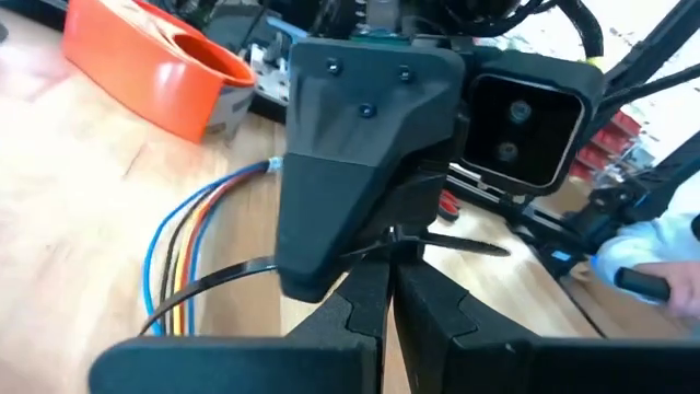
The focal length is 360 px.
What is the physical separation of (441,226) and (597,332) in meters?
0.232

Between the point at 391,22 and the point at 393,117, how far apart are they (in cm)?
3.9

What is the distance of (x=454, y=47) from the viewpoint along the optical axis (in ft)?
0.444

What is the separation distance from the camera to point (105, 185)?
21.4 centimetres

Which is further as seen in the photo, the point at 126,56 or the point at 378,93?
the point at 126,56

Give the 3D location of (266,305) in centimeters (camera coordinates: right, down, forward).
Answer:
(-5.0, 6.2, 20.7)

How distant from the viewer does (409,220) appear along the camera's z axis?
0.464 feet

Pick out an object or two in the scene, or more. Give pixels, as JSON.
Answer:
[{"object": "strap", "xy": [236, 273]}, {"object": "cables", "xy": [175, 257]}]

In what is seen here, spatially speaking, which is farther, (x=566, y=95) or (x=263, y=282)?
(x=263, y=282)

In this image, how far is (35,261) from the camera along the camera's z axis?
0.161 metres

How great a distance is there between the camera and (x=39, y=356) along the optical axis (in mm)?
135

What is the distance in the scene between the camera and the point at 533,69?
5.29 inches

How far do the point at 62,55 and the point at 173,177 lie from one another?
0.546 ft

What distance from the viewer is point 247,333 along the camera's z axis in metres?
0.188

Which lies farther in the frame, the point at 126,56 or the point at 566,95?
the point at 126,56

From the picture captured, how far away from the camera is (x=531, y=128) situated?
0.459 feet

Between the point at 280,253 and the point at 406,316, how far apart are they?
0.034 metres

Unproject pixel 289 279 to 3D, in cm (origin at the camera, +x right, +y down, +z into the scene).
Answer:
(-1.6, 1.9, 8.7)
